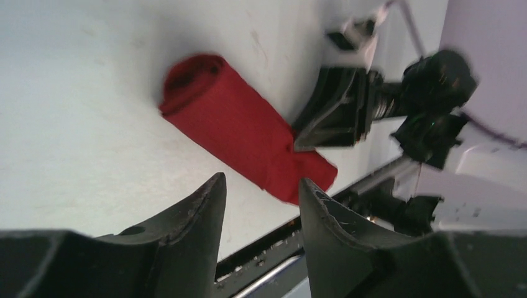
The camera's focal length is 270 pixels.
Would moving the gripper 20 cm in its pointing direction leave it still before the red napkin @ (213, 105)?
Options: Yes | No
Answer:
No
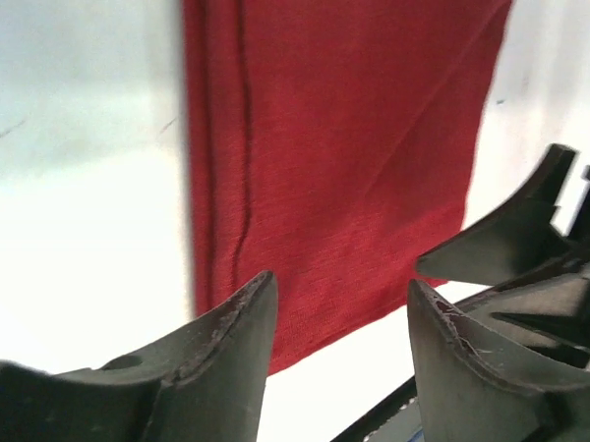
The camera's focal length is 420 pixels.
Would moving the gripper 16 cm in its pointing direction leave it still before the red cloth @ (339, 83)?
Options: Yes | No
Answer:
No
